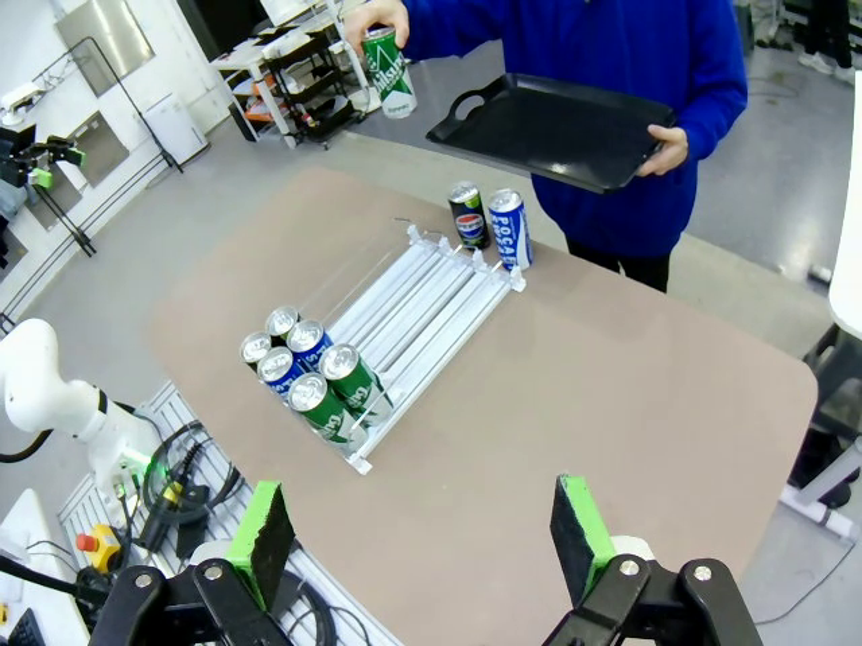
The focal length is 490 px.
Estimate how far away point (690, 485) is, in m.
0.510
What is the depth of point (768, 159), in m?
2.018
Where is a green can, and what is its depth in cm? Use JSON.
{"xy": [345, 370], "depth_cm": 56.8}
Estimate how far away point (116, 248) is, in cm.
314.1
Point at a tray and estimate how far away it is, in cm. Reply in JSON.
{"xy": [579, 135], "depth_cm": 76.3}
